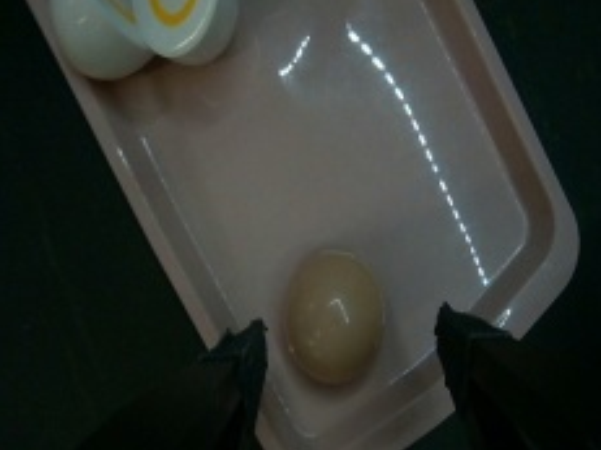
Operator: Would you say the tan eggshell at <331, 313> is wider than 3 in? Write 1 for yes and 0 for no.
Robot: 0
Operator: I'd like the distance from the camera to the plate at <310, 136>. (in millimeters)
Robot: It's 183 mm away.
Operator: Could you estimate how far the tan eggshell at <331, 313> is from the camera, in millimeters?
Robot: Somewhere near 161 mm.
